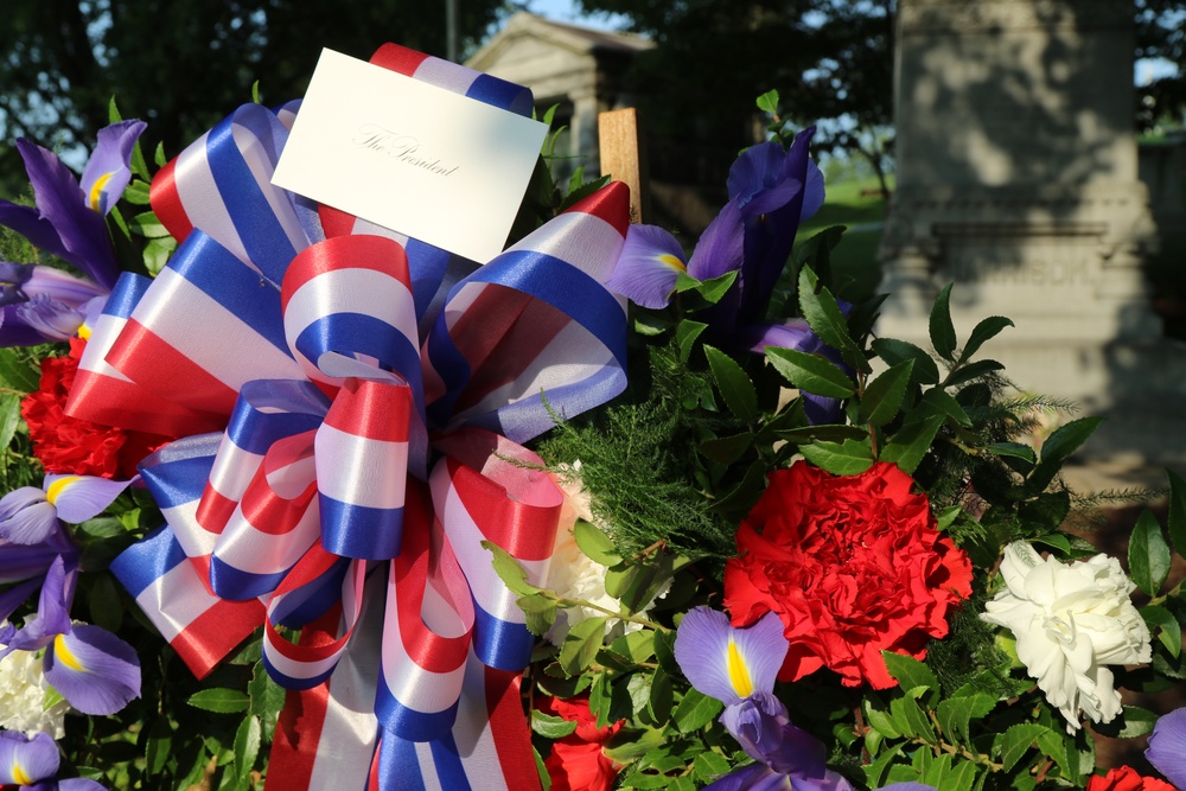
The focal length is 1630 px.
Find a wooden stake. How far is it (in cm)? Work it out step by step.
Pixel: (625, 157)
Edges: (612, 110), (642, 221)
Span in pixels = √((642 − 612)² + (221 − 110)²) = 115 px
True span ≈ 4.8 cm
Distance = focal length × true span / span in pixels = 1630 × 4.8 / 115 = 68.0 cm
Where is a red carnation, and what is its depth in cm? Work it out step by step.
Pixel: (846, 571)
Edges: (737, 540), (967, 597)
Span in pixels = √((967 − 737)² + (597 − 540)²) = 237 px
True span ≈ 8.3 cm
Distance = focal length × true span / span in pixels = 1630 × 8.3 / 237 = 57.1 cm
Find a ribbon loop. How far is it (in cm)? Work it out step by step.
Pixel: (364, 469)
Edges: (357, 556), (371, 381)
Span in pixels = √((371 − 357)² + (556 − 381)²) = 176 px
True span ≈ 6.3 cm
Distance = focal length × true span / span in pixels = 1630 × 6.3 / 176 = 58.3 cm
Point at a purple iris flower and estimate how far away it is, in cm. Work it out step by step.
Pixel: (744, 253)
Edges: (727, 343), (758, 146)
Span in pixels = √((758 − 727)² + (343 − 146)²) = 199 px
True span ≈ 7.5 cm
Distance = focal length × true span / span in pixels = 1630 × 7.5 / 199 = 61.4 cm
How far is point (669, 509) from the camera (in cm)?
59.6
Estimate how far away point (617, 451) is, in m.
0.601
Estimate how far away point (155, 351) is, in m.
0.632
